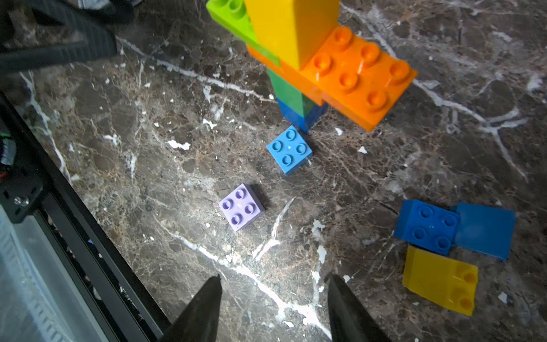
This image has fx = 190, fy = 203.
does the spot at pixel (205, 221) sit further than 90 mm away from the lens yes
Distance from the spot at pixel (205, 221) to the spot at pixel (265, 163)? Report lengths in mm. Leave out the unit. 89
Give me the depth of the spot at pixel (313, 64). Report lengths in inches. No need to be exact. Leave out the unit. 4
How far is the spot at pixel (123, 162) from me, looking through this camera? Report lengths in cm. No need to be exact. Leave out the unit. 24
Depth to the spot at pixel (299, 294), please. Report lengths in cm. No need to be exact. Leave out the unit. 18
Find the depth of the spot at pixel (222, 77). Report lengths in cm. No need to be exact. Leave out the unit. 23
